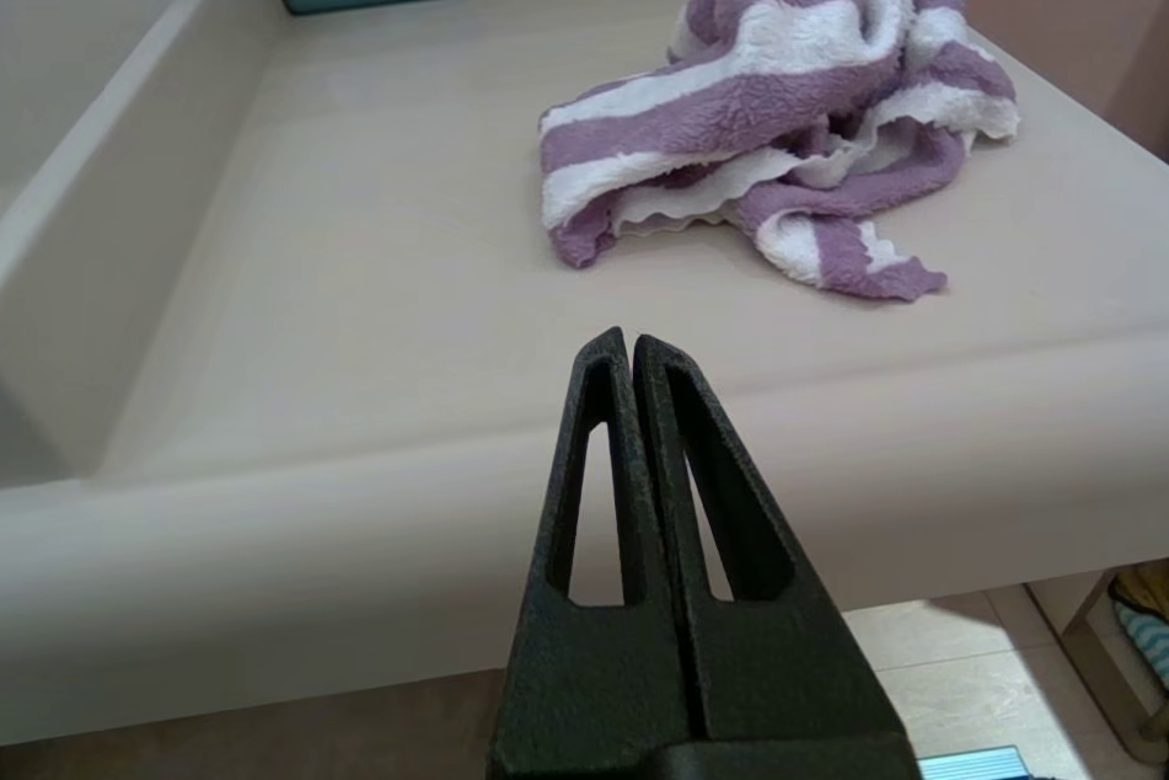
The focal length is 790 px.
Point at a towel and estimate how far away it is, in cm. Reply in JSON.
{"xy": [773, 128], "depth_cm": 26.3}
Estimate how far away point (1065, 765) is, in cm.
87.8
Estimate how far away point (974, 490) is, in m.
0.223
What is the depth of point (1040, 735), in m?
0.903
